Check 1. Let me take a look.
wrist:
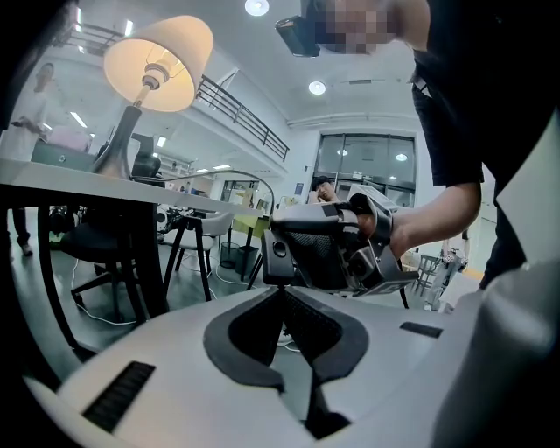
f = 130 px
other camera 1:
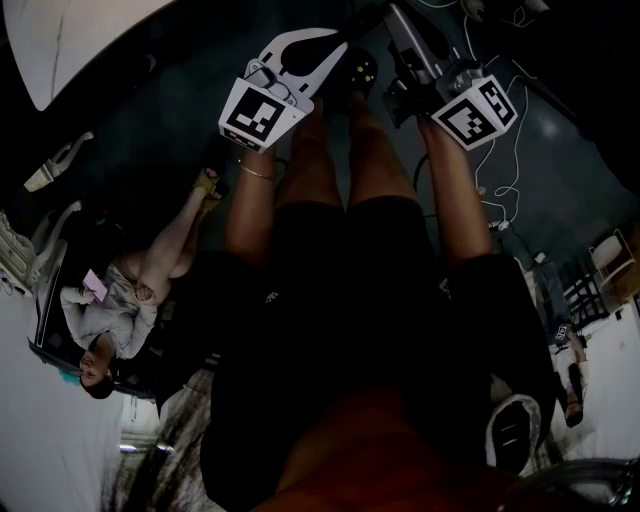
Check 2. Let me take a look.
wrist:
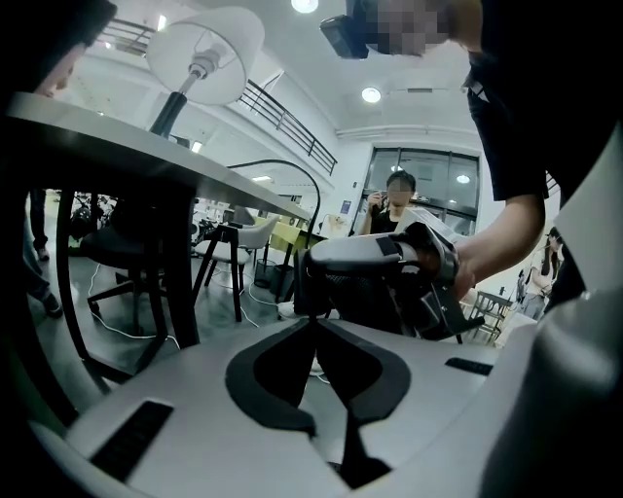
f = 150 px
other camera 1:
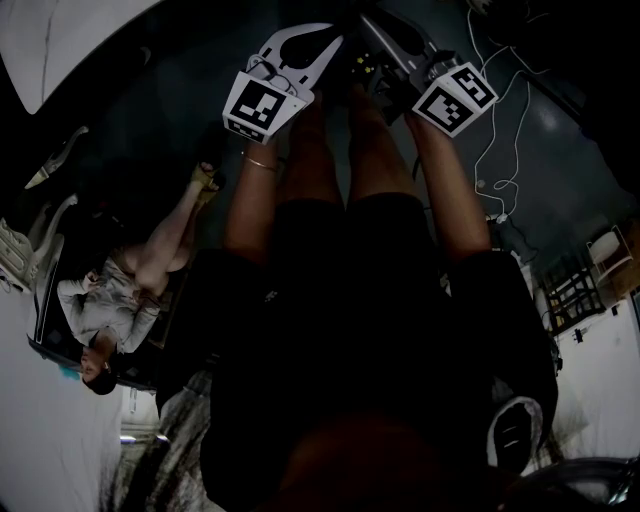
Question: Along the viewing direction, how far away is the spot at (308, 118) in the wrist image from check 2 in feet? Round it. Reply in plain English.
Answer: The camera is separated from the spot at (308, 118) in the wrist image from check 2 by 12 feet.

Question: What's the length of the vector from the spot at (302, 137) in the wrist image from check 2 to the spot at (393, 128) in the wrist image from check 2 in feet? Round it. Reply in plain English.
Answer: The estimated distance from the spot at (393, 128) in the wrist image from check 2 to the spot at (302, 137) in the wrist image from check 2 is 9 feet.

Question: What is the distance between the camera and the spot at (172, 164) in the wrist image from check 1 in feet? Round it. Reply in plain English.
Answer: The spot at (172, 164) in the wrist image from check 1 appears at a camera distance of 7 feet.

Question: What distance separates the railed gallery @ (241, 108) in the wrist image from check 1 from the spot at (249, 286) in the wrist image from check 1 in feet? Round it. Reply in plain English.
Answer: In the real scene, the railed gallery @ (241, 108) in the wrist image from check 1 and the spot at (249, 286) in the wrist image from check 1 are separated by 15 feet, point to point.

